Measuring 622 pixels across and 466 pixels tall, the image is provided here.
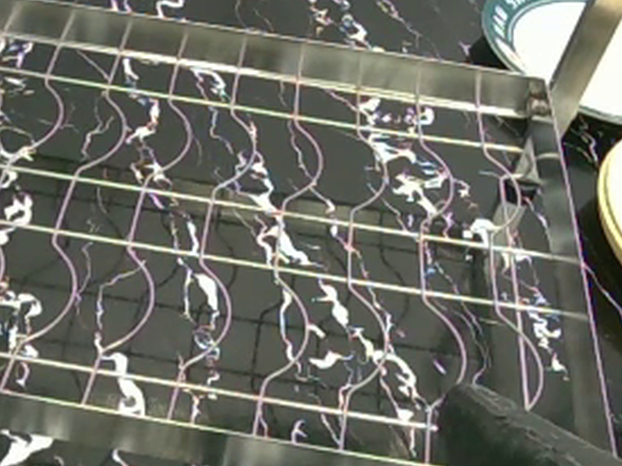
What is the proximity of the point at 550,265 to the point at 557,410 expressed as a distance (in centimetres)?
10.6

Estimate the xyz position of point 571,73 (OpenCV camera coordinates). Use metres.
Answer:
(0.147, -0.090, 0.532)

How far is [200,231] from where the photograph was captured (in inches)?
20.77

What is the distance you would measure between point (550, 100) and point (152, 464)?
12.49 inches

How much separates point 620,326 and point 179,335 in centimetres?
25.6

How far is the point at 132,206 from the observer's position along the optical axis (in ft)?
1.75

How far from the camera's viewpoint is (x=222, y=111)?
23.91 inches

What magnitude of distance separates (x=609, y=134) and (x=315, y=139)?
0.21 metres

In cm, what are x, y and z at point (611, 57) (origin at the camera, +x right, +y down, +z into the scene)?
(22.8, -13.3, 71.8)

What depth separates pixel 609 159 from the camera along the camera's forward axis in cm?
58.4

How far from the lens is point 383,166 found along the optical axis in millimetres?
595

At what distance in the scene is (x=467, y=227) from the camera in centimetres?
56.8

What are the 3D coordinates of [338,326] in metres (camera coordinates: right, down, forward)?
(0.014, 0.053, 0.495)

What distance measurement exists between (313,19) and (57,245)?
1.000 ft

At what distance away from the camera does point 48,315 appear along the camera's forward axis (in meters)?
0.47

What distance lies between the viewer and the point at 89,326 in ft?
1.53

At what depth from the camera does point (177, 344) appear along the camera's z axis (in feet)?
1.53
